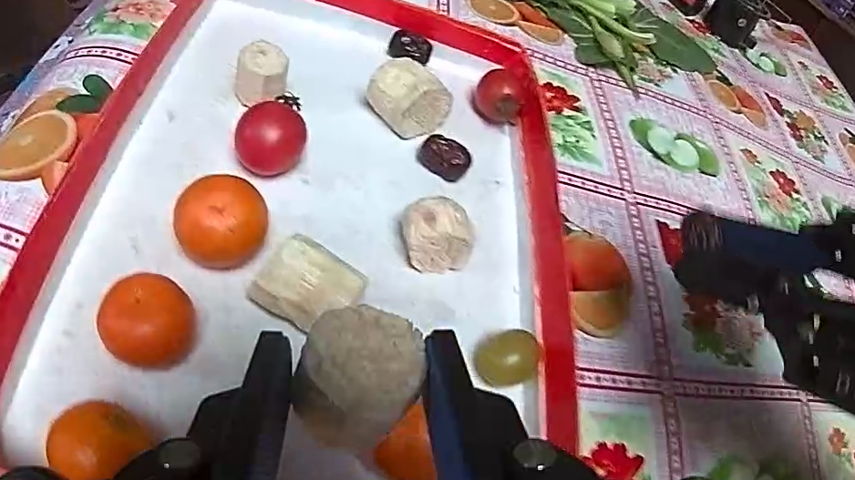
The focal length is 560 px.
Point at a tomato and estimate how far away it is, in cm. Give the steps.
Pixel: (272, 127)
Edge pixels: (261, 102), (279, 174)
Apparent span = sqrt((279 - 261)^2 + (174 - 102)^2) = 74 px
Actual span ≈ 3.2 cm
Distance from the camera = focal length * actual span / apparent span = 560 * 3.2 / 74 = 24.2 cm
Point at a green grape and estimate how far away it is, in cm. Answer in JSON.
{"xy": [505, 357], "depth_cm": 20.3}
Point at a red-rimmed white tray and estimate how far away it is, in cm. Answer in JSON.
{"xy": [166, 127], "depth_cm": 25.5}
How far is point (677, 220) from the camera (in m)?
0.307
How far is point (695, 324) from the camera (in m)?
0.259
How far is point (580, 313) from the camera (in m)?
0.248
